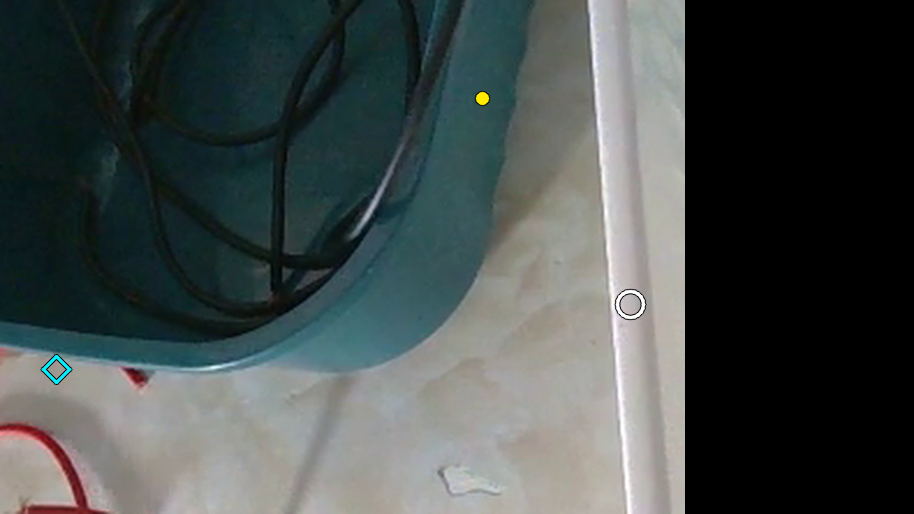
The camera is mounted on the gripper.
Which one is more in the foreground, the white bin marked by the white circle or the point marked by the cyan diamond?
Between the white bin marked by the white circle and the point marked by the cyan diamond, the one that comes first in depth is the white bin marked by the white circle.
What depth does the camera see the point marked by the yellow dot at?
The z-distance from the camera to the point marked by the yellow dot is 20.2cm.
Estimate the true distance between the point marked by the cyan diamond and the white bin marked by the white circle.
Taking depth into account, the point marked by the cyan diamond and the white bin marked by the white circle are 20.6cm apart.
